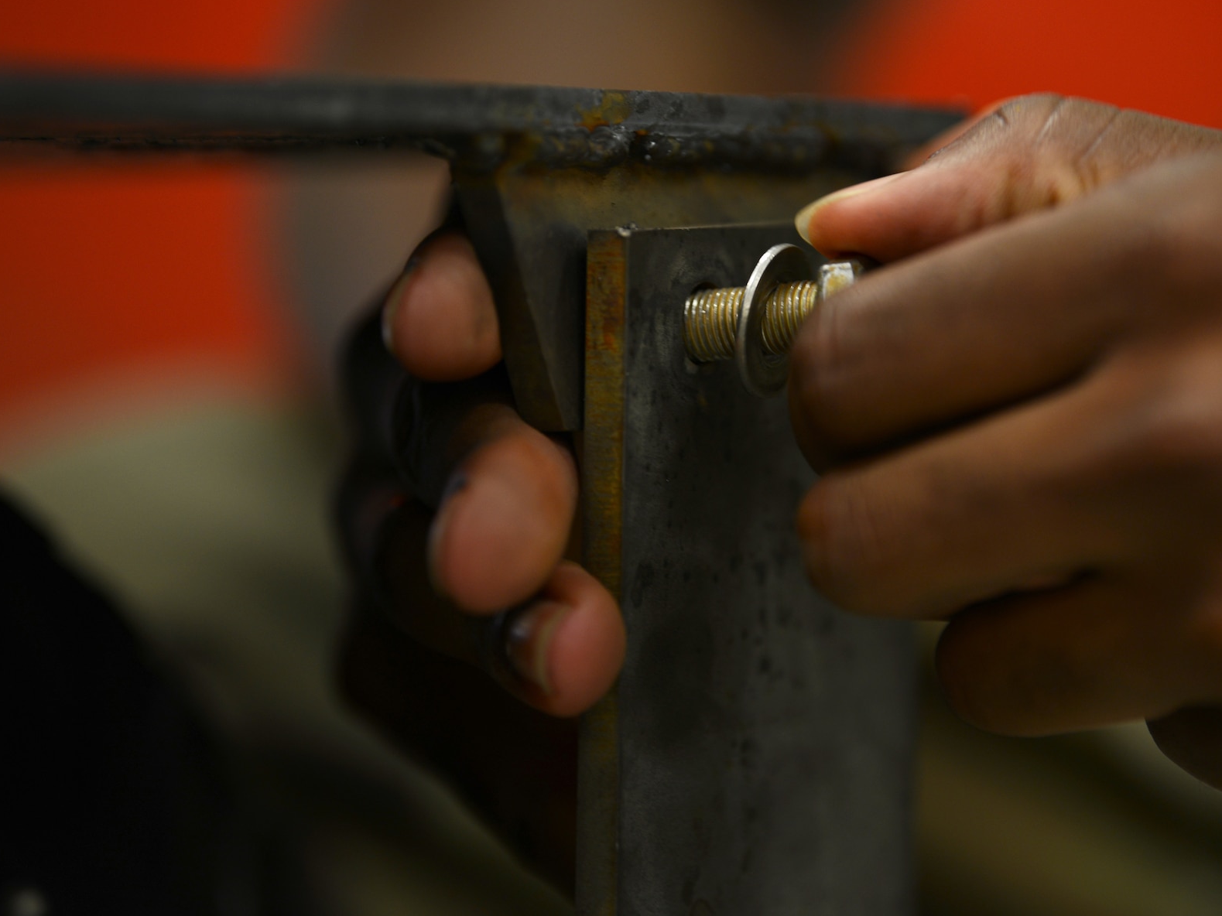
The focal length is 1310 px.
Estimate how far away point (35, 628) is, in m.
0.30
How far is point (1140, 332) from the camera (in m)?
0.17
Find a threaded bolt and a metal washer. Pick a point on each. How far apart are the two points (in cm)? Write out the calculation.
Threaded bolt: pixel (723, 319), depth ≈ 20.3 cm
Metal washer: pixel (751, 318), depth ≈ 19.9 cm
Difference across the image ≈ 0.4 cm
Depth difference = 20.3 - 19.9 = 0.4 cm
Distance = √(difference across the image² + depth difference²) = √(0.4² + 0.4²) = 0.6 cm
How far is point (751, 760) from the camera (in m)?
0.23
